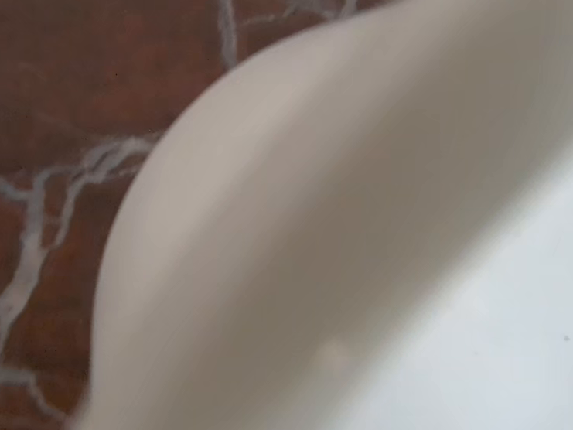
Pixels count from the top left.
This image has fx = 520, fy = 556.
How far away does the surface at (45, 32) sit from the point where this was shot (inches)? No need to be exact.

4 inches.

How far into the scene is the surface at (90, 397), counting from the camera?
[A] 7 inches
[B] 4 inches

[B]

Which is further off, the surface at (41, 40) or the surface at (259, 32)?
[A] the surface at (259, 32)
[B] the surface at (41, 40)

[A]

How far is the surface at (97, 62) from me, looking through this camera?
[A] 7 inches
[B] 4 inches

[B]

